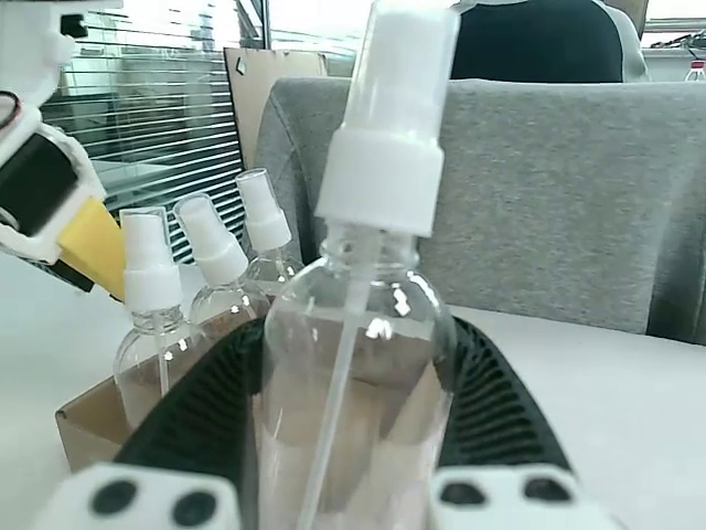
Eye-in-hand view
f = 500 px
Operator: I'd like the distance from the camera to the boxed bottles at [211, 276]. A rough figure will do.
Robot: Maybe 23 centimeters.
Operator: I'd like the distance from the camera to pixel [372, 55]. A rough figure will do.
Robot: Maybe 10 centimeters.
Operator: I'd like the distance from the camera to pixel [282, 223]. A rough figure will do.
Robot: Maybe 26 centimeters.
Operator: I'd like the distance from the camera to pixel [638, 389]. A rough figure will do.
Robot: Maybe 33 centimeters.
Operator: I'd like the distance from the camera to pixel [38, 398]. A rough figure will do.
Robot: Maybe 34 centimeters.
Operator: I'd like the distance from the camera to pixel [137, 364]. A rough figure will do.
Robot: Maybe 19 centimeters.
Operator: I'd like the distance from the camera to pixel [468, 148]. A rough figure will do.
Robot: It's about 37 centimeters away.
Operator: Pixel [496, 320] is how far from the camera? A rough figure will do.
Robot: Approximately 40 centimeters.
